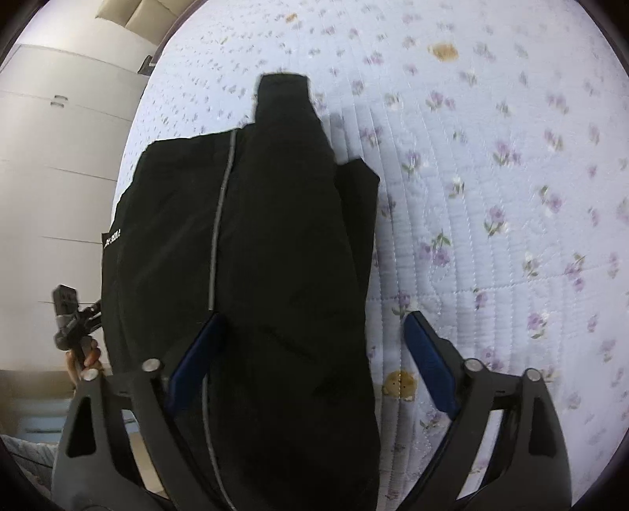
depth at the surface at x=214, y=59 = 30.5 cm.
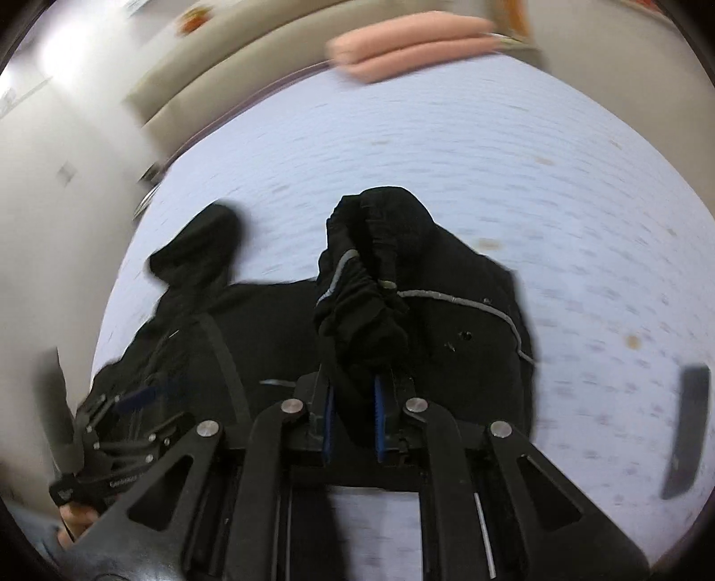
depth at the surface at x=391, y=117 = 59.7 cm.
